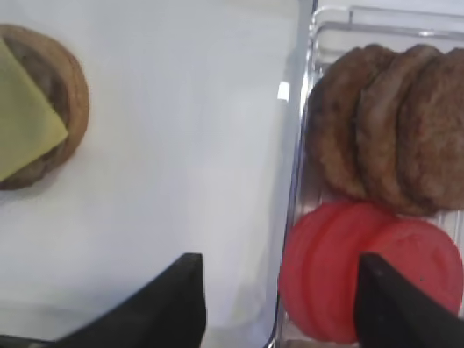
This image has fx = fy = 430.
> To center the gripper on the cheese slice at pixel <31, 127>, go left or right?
Left
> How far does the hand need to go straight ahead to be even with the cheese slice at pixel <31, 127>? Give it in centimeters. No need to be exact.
13 centimeters
